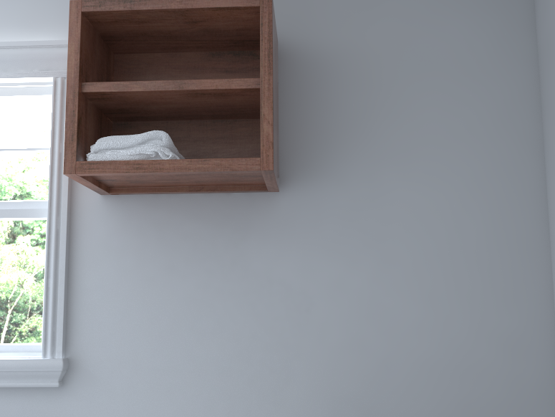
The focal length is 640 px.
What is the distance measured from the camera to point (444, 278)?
2.20 m

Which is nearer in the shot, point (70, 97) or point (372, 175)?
point (70, 97)

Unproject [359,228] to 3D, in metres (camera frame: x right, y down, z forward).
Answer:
(0.29, 0.07, 2.24)

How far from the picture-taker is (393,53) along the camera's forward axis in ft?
7.66

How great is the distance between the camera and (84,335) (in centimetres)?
223

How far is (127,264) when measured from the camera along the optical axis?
2.26m

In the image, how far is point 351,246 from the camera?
87.8 inches

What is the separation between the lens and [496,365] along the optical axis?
7.03 feet

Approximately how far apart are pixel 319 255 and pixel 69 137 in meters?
0.92

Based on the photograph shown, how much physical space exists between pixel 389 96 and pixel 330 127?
243mm

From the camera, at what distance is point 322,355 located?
218 centimetres

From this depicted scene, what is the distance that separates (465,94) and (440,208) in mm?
424

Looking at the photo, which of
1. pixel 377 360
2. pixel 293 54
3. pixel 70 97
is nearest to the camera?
pixel 70 97

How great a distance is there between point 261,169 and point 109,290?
76 cm

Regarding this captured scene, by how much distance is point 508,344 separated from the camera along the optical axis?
2150 millimetres

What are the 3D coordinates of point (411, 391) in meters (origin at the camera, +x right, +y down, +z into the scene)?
(0.46, 0.62, 2.14)

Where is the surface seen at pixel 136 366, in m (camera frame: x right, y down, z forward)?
(-0.49, 0.55, 2.20)

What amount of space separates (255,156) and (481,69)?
88cm

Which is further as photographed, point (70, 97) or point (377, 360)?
point (377, 360)

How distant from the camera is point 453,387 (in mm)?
2137

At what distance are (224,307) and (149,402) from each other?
0.42m

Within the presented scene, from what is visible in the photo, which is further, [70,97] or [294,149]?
[294,149]

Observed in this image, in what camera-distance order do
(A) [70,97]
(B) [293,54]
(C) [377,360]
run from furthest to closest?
(B) [293,54]
(C) [377,360]
(A) [70,97]
